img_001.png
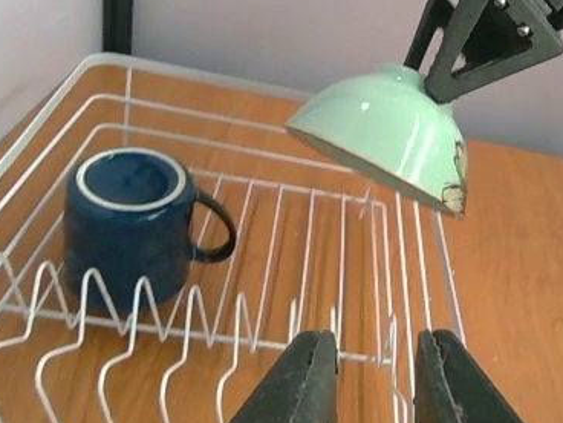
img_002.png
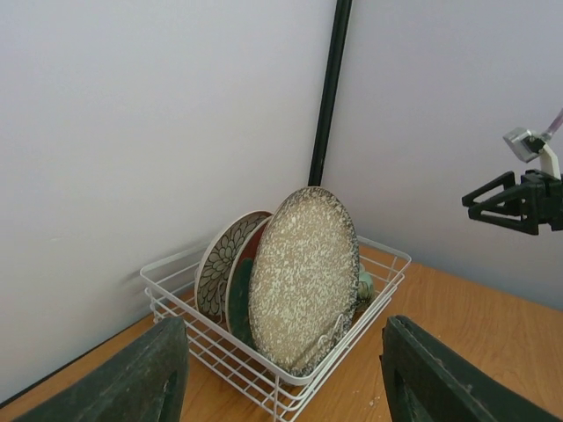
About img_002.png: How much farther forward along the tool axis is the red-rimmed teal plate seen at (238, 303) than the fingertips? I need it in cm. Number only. 27.7
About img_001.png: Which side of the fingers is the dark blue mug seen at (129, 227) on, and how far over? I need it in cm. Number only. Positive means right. -15.4
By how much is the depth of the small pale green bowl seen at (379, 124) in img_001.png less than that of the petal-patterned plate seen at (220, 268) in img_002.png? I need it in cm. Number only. 19.7
